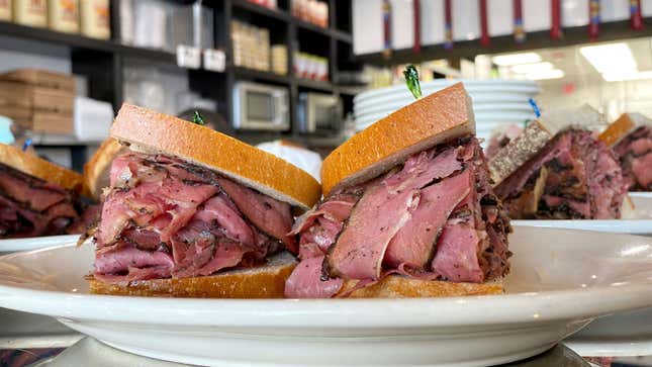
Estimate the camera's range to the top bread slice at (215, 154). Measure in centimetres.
55.5
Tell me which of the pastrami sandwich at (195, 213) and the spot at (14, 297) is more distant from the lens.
pastrami sandwich at (195, 213)
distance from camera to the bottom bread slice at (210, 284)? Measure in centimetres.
55.5
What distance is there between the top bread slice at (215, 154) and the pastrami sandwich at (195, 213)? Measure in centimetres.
4.1
